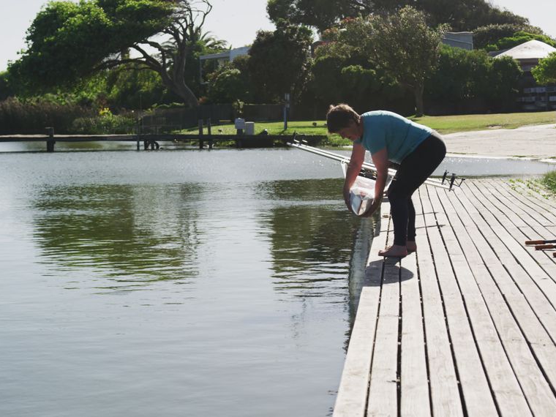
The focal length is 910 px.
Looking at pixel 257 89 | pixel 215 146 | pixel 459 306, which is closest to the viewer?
pixel 459 306

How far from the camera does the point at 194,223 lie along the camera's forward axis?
17.1 metres

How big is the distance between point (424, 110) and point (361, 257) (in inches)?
2218

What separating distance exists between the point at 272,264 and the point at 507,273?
4519 millimetres

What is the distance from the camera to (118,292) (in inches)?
410

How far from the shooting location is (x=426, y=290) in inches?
293

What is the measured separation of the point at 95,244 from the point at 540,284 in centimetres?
869

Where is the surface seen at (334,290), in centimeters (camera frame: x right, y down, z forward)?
(64, 92, 1020)

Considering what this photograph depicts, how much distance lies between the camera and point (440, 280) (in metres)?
7.89

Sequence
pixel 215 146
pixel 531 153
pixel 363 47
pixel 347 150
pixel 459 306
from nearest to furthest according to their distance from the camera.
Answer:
pixel 459 306 → pixel 531 153 → pixel 347 150 → pixel 215 146 → pixel 363 47

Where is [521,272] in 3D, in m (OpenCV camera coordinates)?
(2.20, 0.58, 8.19)

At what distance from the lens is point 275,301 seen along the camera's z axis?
31.6ft

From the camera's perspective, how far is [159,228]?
1649 centimetres

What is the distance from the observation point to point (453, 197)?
52.1 ft

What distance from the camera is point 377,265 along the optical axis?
28.5 ft

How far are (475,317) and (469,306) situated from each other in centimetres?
39

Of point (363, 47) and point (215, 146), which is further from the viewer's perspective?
point (363, 47)

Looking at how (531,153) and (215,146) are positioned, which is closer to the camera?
(531,153)

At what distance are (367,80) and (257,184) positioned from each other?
128ft

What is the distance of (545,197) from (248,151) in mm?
31659

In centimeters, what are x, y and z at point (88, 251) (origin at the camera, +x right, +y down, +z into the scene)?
(-290, 66, 1387)

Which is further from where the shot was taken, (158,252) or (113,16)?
(113,16)

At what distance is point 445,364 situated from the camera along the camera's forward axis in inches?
208
